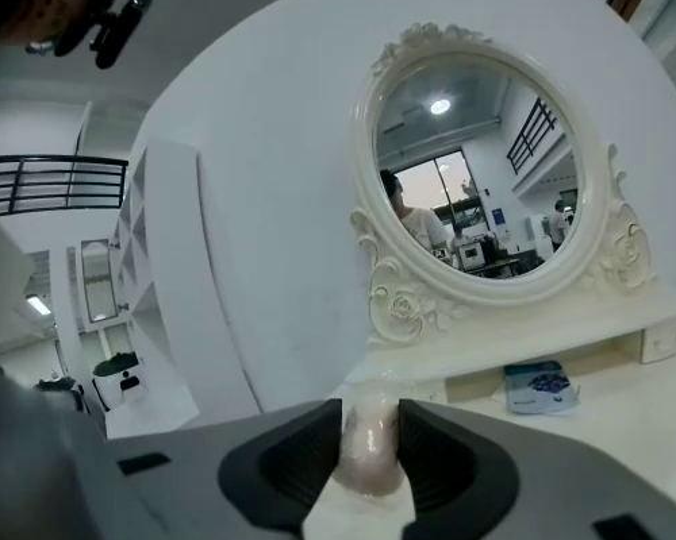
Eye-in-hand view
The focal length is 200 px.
please estimate depth for the blue packet seen at (x=536, y=385)
Round it. Answer in a sentence.
The depth is 8 inches.
11 inches — is point (x=254, y=141) closer than that to the camera? (yes/no)
No.
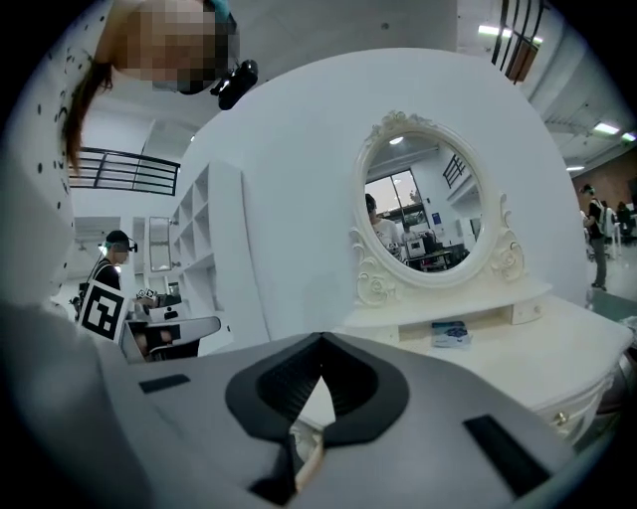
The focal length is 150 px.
please estimate depth for point (x=247, y=136)
Round it. Answer in a sentence.
The depth is 37 inches.
10 inches — is point (x=423, y=240) closer than that to the camera? (yes/no)
No.
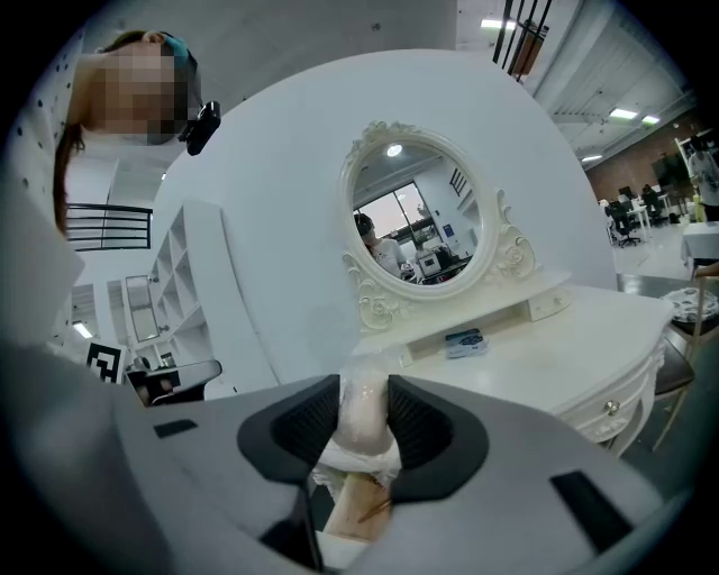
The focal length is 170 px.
please estimate depth for the tube seen at (x=360, y=434)
Round it. Answer in a sentence.
The depth is 3 inches.
37 inches — is point (x=470, y=251) closer than that to the camera? (yes/no)
Yes.
